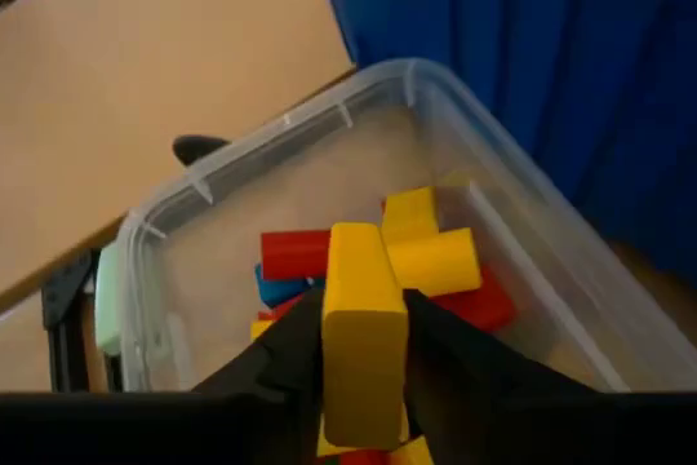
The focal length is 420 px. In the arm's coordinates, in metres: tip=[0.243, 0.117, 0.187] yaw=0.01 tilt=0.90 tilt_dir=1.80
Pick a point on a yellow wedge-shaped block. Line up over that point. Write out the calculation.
Yellow wedge-shaped block: at (409, 213)
Spot straight below the gripper: (366, 309)
Offset right in the image ≈ 0.010 m
Offset up in the image ≈ 0.088 m
Image right, in the arm's axes = (cos(yaw), sin(yaw)) = (cos(0.01), sin(0.01)) = (1.000, 0.010)
Image up, in the arm's axes = (-sin(yaw), cos(yaw)) = (-0.010, 1.000)
Move = offset right × image right + offset up × image up = 0.010 × (1.000, 0.010) + 0.088 × (-0.010, 1.000) = (0.009, 0.088) m
New position = tip + move = (0.243, 0.117) + (0.009, 0.088) = (0.252, 0.205) m
Length of the move = √(0.009² + 0.088²) = 0.088 m
Already lined up (within 0.02 m)? 0.088 ≥ 0.02, so no
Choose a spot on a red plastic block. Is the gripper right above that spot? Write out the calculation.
Red plastic block: at (294, 249)
Spot straight below the gripper: (366, 309)
Offset right in the image ≈ -0.058 m
Offset up in the image ≈ 0.076 m
Image right, in the arm's axes = (cos(yaw), sin(yaw)) = (cos(0.01), sin(0.01)) = (1.000, 0.010)
Image up, in the arm's axes = (-sin(yaw), cos(yaw)) = (-0.010, 1.000)
Move = offset right × image right + offset up × image up = -0.058 × (1.000, 0.010) + 0.076 × (-0.010, 1.000) = (-0.059, 0.075) m
New position = tip + move = (0.243, 0.117) + (-0.059, 0.075) = (0.184, 0.192) m
Length of the move = √((-0.059)² + 0.075²) = 0.095 m
Lined up (within 0.02 m)? 0.095 ≥ 0.02, so no
